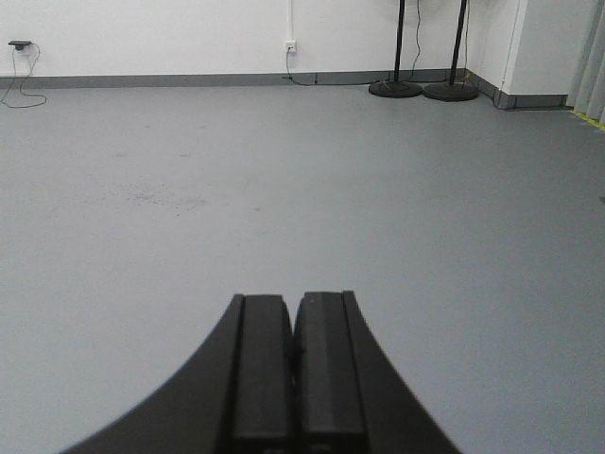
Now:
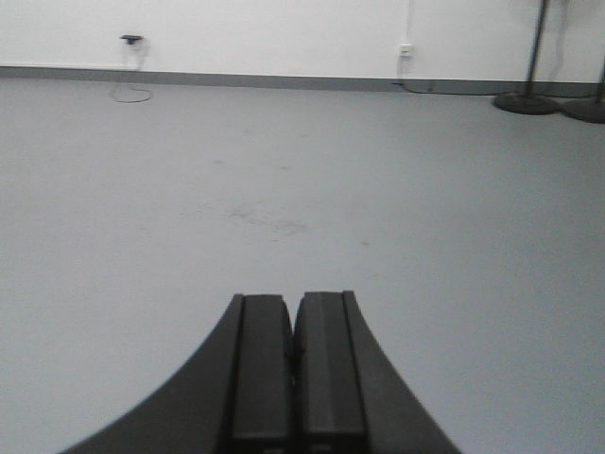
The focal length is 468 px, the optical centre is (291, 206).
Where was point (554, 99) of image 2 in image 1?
[417, 84]
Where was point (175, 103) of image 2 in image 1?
[71, 105]
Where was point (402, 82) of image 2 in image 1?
[290, 76]
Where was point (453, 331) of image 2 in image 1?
[328, 265]
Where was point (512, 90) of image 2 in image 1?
[383, 78]
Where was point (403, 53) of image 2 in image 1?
[289, 49]
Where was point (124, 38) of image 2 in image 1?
[11, 44]
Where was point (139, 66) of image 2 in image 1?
[31, 72]
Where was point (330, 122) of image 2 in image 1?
[226, 114]
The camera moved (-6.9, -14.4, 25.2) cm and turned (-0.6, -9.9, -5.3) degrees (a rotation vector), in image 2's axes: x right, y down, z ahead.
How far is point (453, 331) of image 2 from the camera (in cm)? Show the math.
In image 1: (328, 265)
Lens distortion: small
Without the rotation = (328, 265) rotated by (0.6, 9.9, 5.3) degrees = (405, 269)
Disparity in y = 269 − 331 = -62 px
Pixels from centre = 269 − 206 = 63 px
Depth = (focal length × move down − pixels from centre × move ahead) / disparity = (468 × (-14.4) − 63 × 25.2) / (-62) = (-6739.2 − 1587.6) / (-62) = -8326.8 / (-62) = 134.3 cm
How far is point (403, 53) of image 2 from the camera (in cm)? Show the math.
In image 1: (289, 49)
Lens distortion: small
Without the rotation = (289, 49) rotated by (0.6, 9.9, 5.3) degrees = (386, 45)
Disparity in x = 386 − 403 = -17 px
Pixels from centre = 386 − 291 = 95 px
Depth = (focal length × move right − pixels from centre × move ahead) / disparity = (468 × (-6.9) − 95 × 25.2) / (-17) = (-3229.2 − 2394) / (-17) = -5623.2 / (-17) = 330.8 cm
